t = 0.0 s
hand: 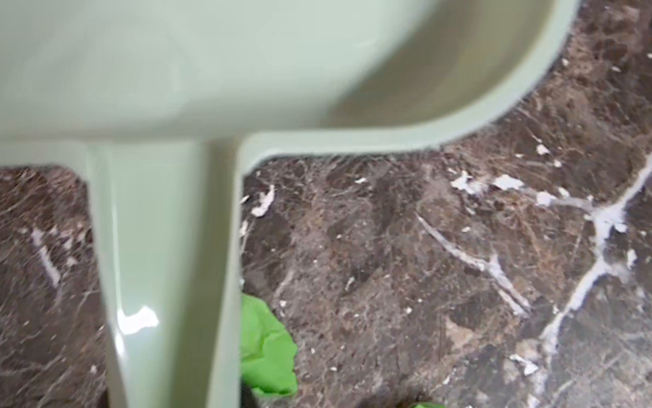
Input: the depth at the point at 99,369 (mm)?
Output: Roughly 340 millimeters.
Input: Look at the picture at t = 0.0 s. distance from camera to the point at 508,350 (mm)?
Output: That's 360 millimeters.
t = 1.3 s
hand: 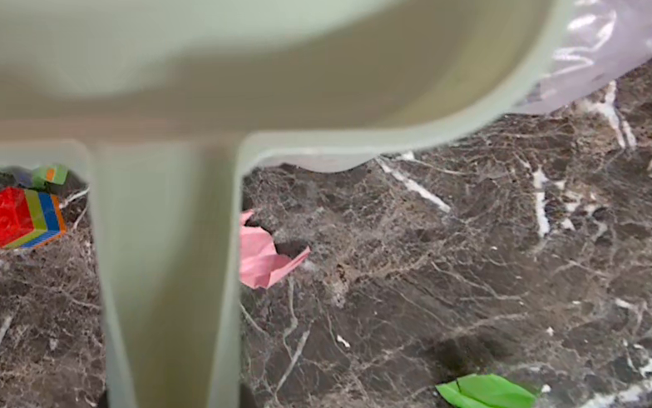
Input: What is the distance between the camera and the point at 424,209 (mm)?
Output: The camera is 419 millimeters from the point at 424,209.
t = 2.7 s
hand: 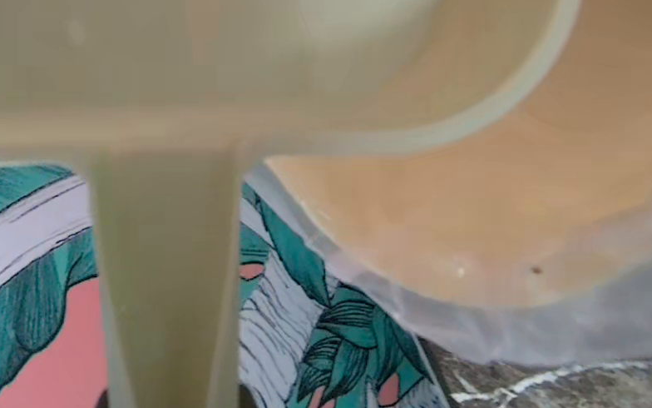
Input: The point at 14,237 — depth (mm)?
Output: It's roughly 378 millimeters from the lens.
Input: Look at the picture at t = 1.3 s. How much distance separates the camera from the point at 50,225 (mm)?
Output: 413 millimeters or so.
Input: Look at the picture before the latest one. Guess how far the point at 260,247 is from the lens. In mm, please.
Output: Looks like 416 millimeters.
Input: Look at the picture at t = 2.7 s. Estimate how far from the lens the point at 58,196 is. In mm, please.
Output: I'd say 405 millimeters.
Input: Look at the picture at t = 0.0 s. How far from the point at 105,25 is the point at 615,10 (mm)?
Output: Looks like 381 millimeters.
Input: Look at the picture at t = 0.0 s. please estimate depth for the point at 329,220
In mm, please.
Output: 364 millimeters.
